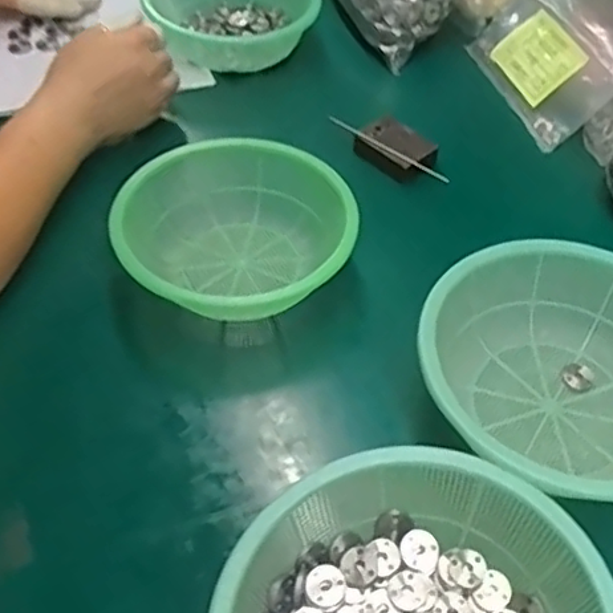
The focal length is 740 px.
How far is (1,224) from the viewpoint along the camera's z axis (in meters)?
0.544

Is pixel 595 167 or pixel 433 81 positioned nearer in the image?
pixel 595 167

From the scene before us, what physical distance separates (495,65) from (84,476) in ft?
1.755

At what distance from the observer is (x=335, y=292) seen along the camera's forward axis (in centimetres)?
54.5

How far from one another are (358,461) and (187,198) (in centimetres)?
27.6

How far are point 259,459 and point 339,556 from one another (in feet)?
0.270

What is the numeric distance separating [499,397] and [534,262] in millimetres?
98

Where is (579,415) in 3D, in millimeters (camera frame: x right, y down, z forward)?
(181, 73, 478)

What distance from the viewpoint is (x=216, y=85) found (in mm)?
734

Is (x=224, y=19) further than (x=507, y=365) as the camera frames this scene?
Yes

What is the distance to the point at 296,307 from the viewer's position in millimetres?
536

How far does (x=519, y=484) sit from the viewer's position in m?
0.374

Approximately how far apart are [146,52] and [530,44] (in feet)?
1.179

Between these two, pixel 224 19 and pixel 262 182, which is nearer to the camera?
pixel 262 182

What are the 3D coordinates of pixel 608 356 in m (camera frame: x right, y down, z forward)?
(0.212, 0.035, 0.503)

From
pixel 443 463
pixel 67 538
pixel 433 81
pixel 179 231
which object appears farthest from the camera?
pixel 433 81

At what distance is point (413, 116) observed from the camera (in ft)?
2.422

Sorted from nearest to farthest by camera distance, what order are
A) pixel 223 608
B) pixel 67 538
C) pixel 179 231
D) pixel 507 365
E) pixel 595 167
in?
pixel 223 608, pixel 67 538, pixel 507 365, pixel 179 231, pixel 595 167

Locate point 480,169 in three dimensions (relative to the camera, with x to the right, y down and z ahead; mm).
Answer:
(165, -130, 693)

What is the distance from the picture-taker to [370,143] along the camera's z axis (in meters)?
0.644

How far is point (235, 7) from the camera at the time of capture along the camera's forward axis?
807 mm

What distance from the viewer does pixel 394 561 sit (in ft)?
1.334
